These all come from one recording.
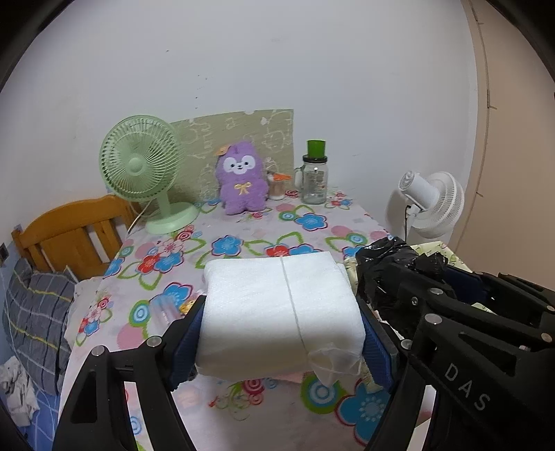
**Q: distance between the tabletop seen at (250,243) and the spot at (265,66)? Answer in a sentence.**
The straight-line distance between the tabletop seen at (250,243) and the spot at (265,66) is 54.3cm.

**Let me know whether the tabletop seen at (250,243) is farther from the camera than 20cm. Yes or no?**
yes

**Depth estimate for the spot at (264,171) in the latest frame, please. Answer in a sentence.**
The distance from the camera to the spot at (264,171) in the latest frame comes out to 68.8cm.

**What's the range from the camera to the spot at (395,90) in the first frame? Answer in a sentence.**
The spot at (395,90) in the first frame sits 58.0cm from the camera.

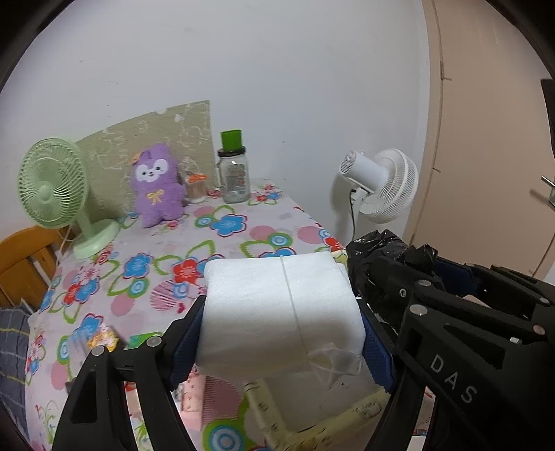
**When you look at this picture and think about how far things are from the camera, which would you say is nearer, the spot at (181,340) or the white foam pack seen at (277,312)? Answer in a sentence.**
Weighing the spot at (181,340) against the white foam pack seen at (277,312) for camera distance, the nearer is the spot at (181,340).

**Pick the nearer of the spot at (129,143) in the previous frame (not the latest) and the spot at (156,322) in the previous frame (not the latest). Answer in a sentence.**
Of the spot at (129,143) in the previous frame (not the latest) and the spot at (156,322) in the previous frame (not the latest), the shallower in depth is the spot at (156,322) in the previous frame (not the latest).

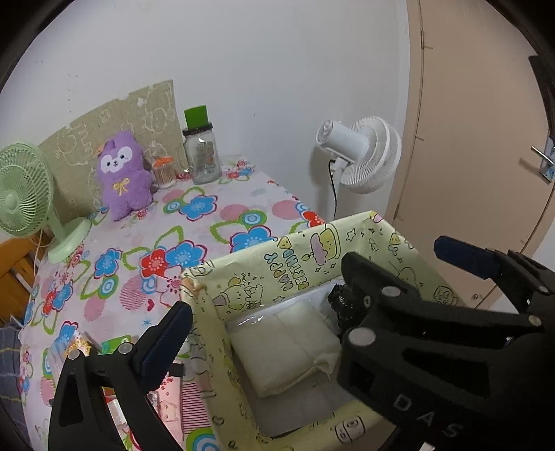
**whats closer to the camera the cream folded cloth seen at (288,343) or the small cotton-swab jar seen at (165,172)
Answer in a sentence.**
Comparing the cream folded cloth seen at (288,343) and the small cotton-swab jar seen at (165,172), the smaller distance from the camera belongs to the cream folded cloth.

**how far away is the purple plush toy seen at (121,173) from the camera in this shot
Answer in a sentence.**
From the lens, the purple plush toy seen at (121,173) is about 37.5cm away.

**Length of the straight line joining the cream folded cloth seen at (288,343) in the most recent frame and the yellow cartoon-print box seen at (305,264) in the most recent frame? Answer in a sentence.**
Measured in 3D, the distance from the cream folded cloth seen at (288,343) in the most recent frame to the yellow cartoon-print box seen at (305,264) in the most recent frame is 7.7cm.

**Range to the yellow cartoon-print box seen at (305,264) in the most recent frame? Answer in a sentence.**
Measured from the camera, the yellow cartoon-print box seen at (305,264) in the most recent frame is 20.5cm away.

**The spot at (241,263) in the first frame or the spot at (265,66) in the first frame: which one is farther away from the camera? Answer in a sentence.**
Of the spot at (241,263) in the first frame and the spot at (265,66) in the first frame, the camera is farther from the spot at (265,66) in the first frame.

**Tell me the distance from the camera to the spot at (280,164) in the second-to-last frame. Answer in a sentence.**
From the lens, the spot at (280,164) in the second-to-last frame is about 69.6cm away.

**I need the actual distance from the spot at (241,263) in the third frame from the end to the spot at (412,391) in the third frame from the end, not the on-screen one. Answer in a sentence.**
Going straight from the spot at (241,263) in the third frame from the end to the spot at (412,391) in the third frame from the end covers 10.6cm.

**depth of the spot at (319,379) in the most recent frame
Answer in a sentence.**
The distance from the camera to the spot at (319,379) in the most recent frame comes out to 17.0cm.

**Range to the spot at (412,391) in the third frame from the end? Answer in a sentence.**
The depth of the spot at (412,391) in the third frame from the end is 4.4cm.

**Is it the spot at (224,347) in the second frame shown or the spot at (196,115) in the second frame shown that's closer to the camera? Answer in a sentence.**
In the depth comparison of the spot at (224,347) in the second frame shown and the spot at (196,115) in the second frame shown, the closer one is the spot at (224,347) in the second frame shown.

